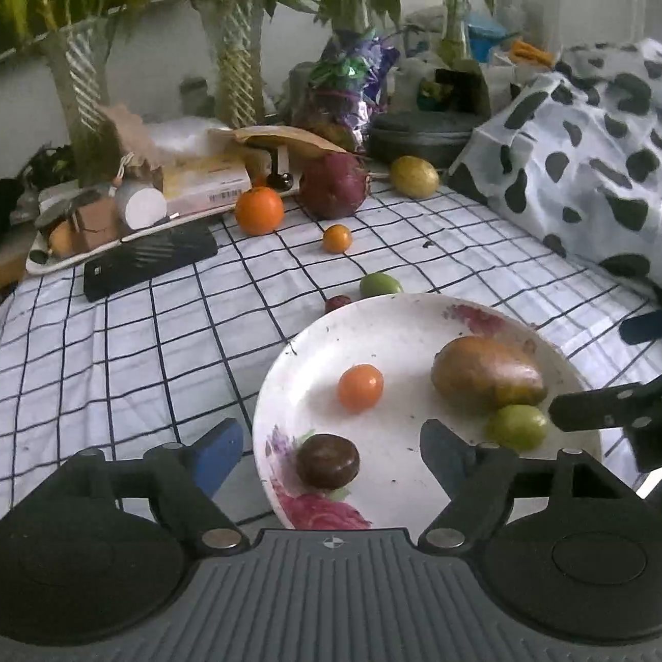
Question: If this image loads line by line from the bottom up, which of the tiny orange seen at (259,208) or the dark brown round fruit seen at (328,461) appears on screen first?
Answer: the dark brown round fruit

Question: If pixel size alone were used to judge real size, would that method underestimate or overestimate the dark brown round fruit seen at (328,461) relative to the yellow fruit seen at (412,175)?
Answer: overestimate

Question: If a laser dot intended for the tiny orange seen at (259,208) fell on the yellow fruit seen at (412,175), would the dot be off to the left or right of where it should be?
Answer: right

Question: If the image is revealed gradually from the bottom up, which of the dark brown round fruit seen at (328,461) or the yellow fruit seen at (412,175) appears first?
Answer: the dark brown round fruit

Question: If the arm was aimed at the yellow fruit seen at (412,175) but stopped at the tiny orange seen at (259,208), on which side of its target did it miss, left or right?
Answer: left

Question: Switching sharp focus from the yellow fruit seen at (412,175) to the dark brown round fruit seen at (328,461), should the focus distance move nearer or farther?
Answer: nearer

